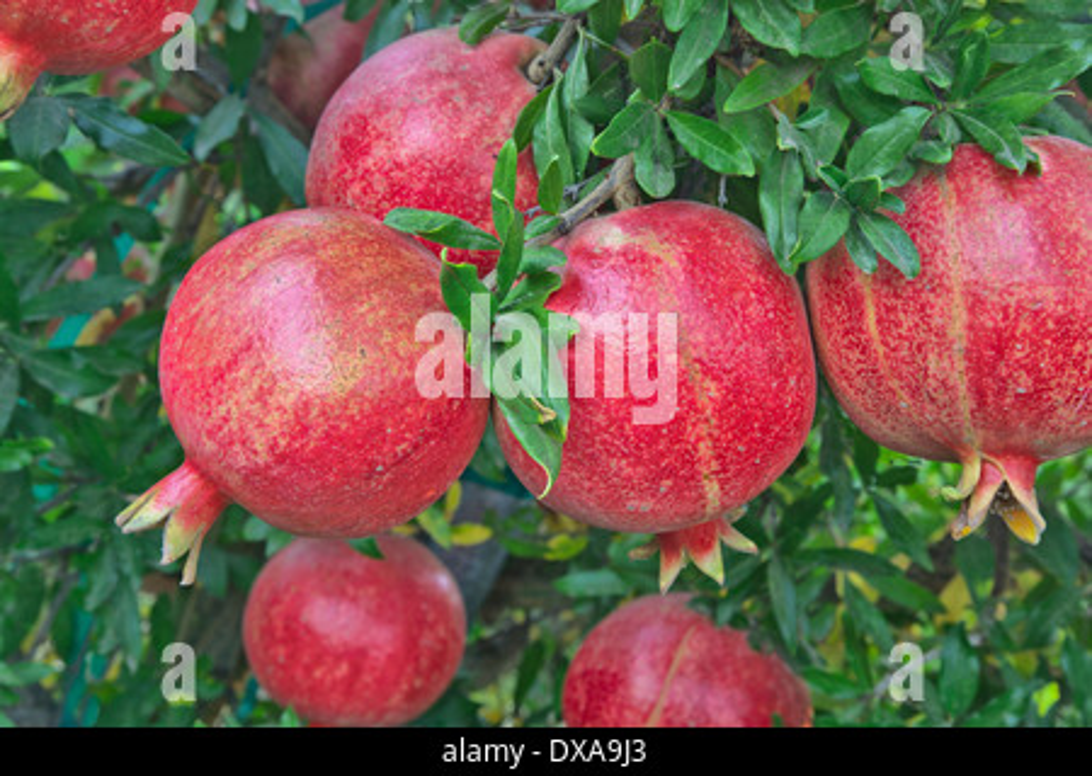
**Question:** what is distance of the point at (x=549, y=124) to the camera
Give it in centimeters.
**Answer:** Around 50.7 centimetres.

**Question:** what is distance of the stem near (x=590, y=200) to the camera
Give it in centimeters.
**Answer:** Around 50.7 centimetres.

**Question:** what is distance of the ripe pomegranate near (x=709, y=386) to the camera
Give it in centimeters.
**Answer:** Around 47.7 centimetres.

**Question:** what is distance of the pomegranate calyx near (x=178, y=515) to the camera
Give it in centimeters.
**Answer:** Around 49.5 centimetres.

